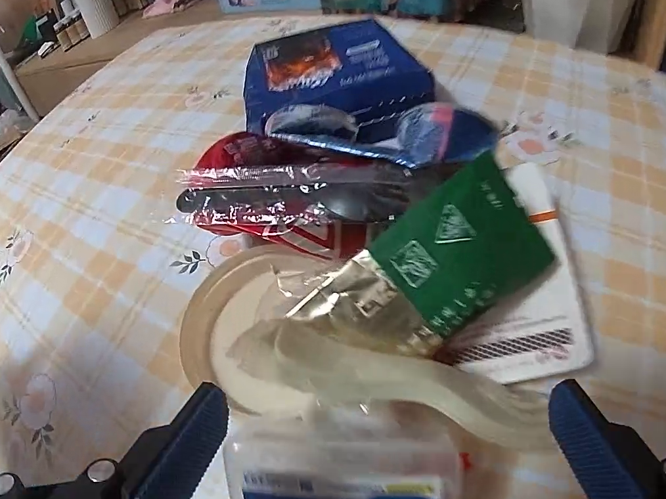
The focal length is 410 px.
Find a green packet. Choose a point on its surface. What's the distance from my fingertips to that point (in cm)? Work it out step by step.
Where the fingertips would meet: pixel (394, 386), depth: about 12.9 cm
Green packet: pixel (468, 246), depth: about 14.8 cm
Forward = object depth - fingertip depth = 14.8 - 12.9 = 1.9 cm
Right of the fingertips: about 2.7 cm
Down from the fingertips: about -4.7 cm
Straight-line distance = sqrt(forward^2 + right^2 + down^2) = sqrt(1.9^2 + 2.7^2 + (-4.7)^2) = 5.7 cm
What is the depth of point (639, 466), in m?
0.066
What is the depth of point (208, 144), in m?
0.290
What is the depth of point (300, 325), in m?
0.145
